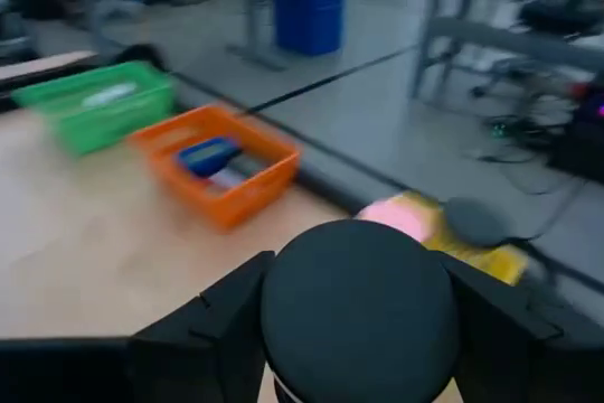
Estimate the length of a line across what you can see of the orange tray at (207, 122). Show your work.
Physical span ≈ 15.6 cm
Opposite edges: (160, 123), (274, 199)
Apparent span = √((274 − 160)² + (199 − 123)²) = 137 px
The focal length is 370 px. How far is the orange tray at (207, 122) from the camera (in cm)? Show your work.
Distance = focal length × physical span / apparent span = 370 × 15.6 / 137 = 42.1 cm
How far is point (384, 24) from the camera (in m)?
3.974
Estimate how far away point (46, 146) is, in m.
0.457
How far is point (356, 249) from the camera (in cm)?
8.8
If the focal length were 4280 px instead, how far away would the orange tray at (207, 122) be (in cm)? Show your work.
Distance = focal length × physical span / apparent span = 4280 × 15.6 / 137 = 487.4 cm
